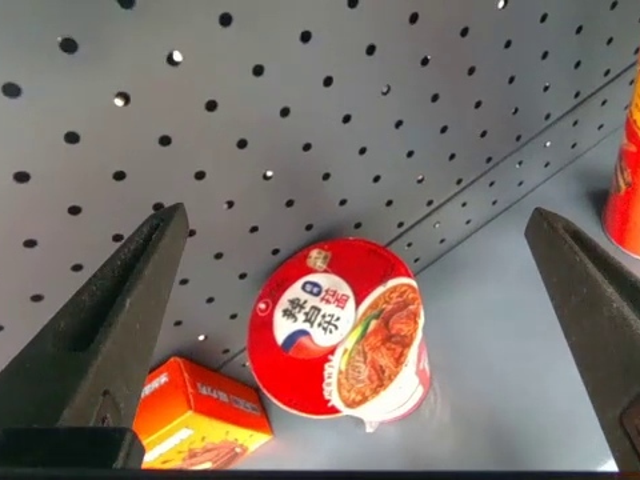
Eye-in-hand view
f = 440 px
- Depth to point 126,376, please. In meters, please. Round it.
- 0.09m
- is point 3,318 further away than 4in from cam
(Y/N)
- Y
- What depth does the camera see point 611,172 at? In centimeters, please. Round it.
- 33cm
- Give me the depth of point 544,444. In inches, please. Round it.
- 10in
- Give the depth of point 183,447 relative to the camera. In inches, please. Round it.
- 11in
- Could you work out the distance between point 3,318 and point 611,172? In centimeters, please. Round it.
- 40cm
